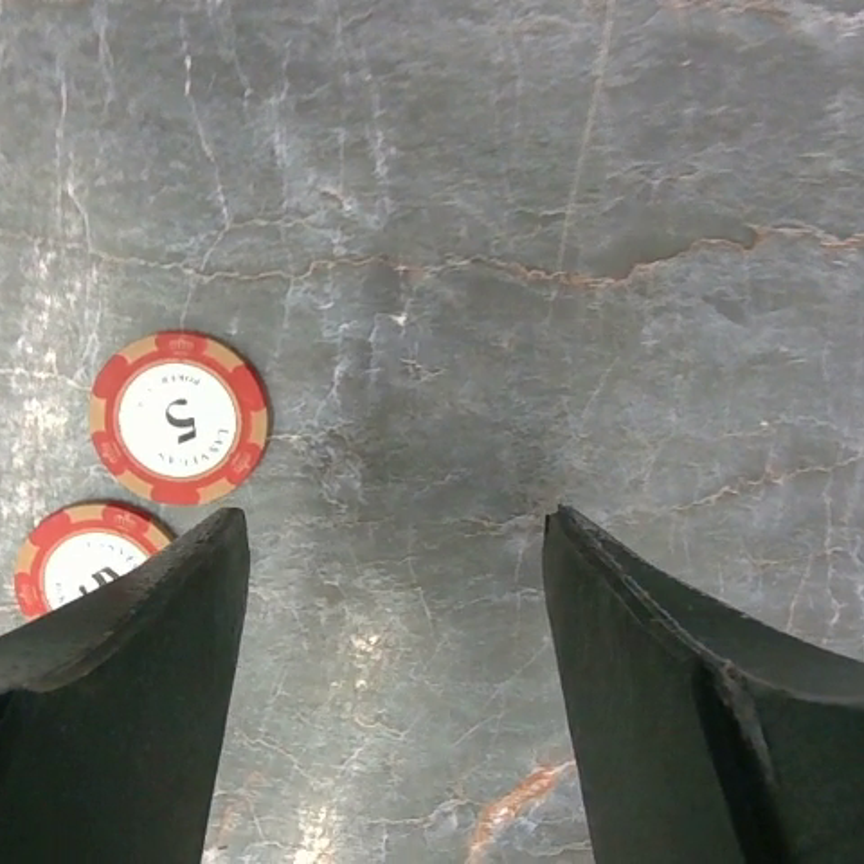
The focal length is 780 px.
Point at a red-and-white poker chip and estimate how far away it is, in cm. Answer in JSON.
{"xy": [90, 540], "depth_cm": 18.0}
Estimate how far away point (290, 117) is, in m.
0.17
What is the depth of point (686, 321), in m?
0.18
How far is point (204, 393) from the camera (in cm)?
17.5
